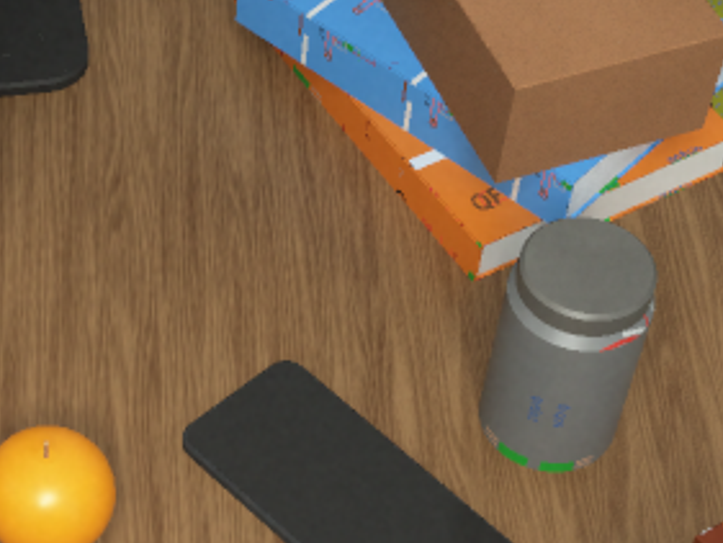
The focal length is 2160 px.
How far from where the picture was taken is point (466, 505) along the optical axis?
3.346ft

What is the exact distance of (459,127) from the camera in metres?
1.119

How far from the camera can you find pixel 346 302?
110.5 centimetres

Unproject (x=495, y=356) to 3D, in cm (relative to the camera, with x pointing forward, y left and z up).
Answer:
(101.7, -6.2, -4.0)

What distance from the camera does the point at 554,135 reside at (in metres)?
1.072

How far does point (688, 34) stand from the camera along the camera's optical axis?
1.067 meters

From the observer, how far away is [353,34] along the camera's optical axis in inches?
45.02

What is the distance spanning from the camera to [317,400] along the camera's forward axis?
1.052 metres

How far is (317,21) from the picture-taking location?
1149 millimetres
